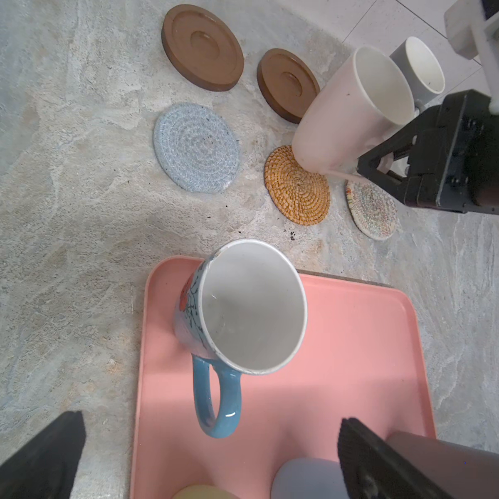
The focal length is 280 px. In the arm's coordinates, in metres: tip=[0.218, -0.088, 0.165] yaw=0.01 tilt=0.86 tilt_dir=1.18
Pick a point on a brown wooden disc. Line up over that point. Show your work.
Brown wooden disc: at (198, 42)
Going straight down, the gripper lands at: (128, 388)
Error right in the image ≈ 0.054 m
Error up in the image ≈ 0.381 m
Image right, in the arm's axes = (cos(yaw), sin(yaw)) = (cos(0.01), sin(0.01)) = (1.000, 0.010)
Image up, in the arm's axes = (-sin(yaw), cos(yaw)) = (-0.010, 1.000)
Move = error right · image right + error up · image up = 0.054 · (1.000, 0.010) + 0.381 · (-0.010, 1.000) = (0.050, 0.382) m
New position = tip + move = (0.218, -0.088) + (0.050, 0.382) = (0.268, 0.294) m
Distance to move = √(0.050² + 0.382²) = 0.385 m
Lined up to begin with (within 0.02 m)? 0.385 ≥ 0.02, so no
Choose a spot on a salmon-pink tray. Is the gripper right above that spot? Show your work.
Salmon-pink tray: at (354, 373)
Going straight down, the gripper lands at: (128, 388)
Error right in the image ≈ 0.266 m
Error up in the image ≈ 0.004 m
Image right, in the arm's axes = (cos(yaw), sin(yaw)) = (cos(0.01), sin(0.01)) = (1.000, 0.010)
Image up, in the arm's axes = (-sin(yaw), cos(yaw)) = (-0.010, 1.000)
Move = error right · image right + error up · image up = 0.266 · (1.000, 0.010) + 0.004 · (-0.010, 1.000) = (0.266, 0.007) m
New position = tip + move = (0.218, -0.088) + (0.266, 0.007) = (0.484, -0.081) m
Distance to move = √(0.266² + 0.007²) = 0.266 m
Lined up (within 0.02 m)? 0.266 ≥ 0.02, so no
